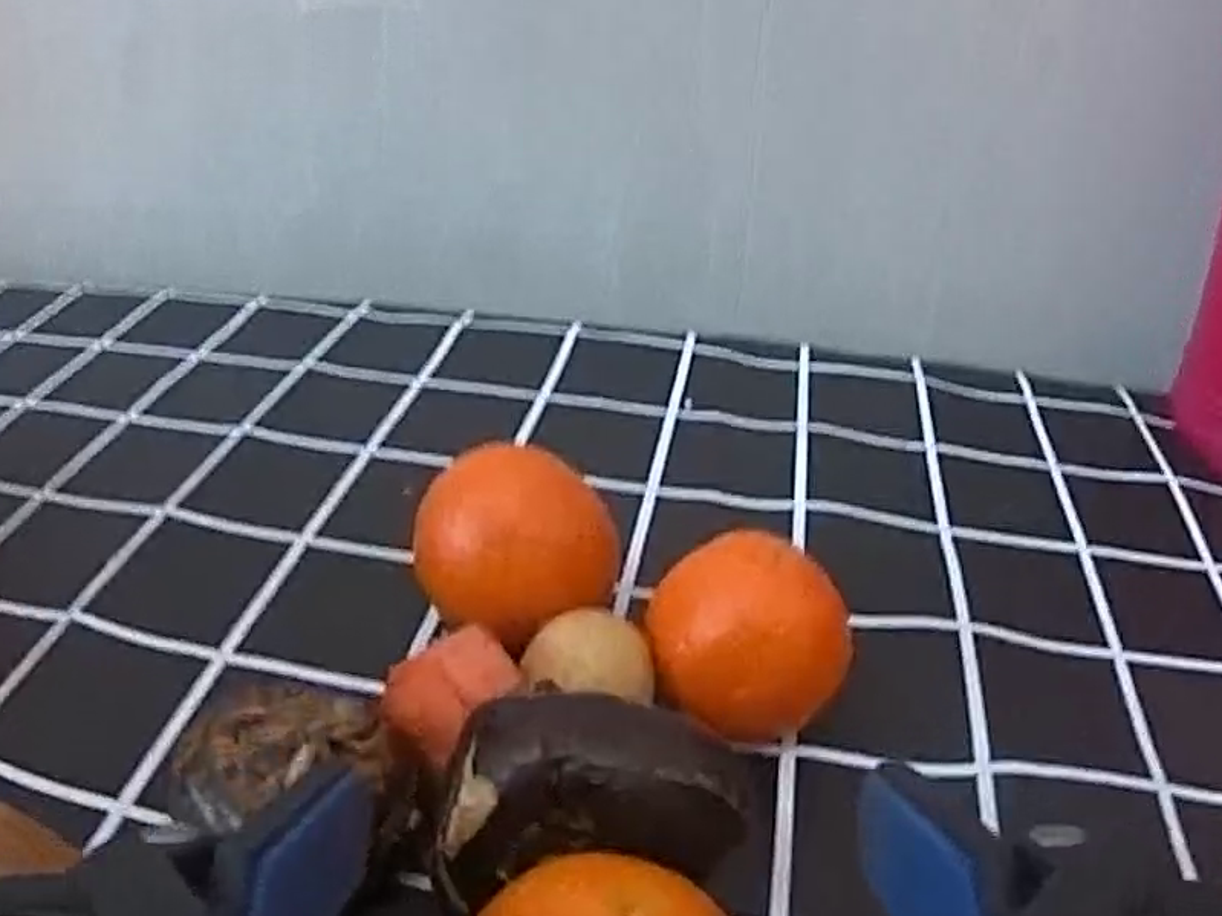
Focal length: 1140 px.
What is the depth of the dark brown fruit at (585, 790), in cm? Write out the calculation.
True span ≈ 4.5 cm
Edges: (437, 811), (747, 769)
Apparent span = sqrt((747 - 437)^2 + (811 - 769)^2) = 313 px
Distance = focal length * true span / apparent span = 1140 * 4.5 / 313 = 16.4 cm
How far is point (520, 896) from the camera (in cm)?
14.1
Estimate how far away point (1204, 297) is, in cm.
35.8
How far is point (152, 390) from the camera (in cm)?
33.2
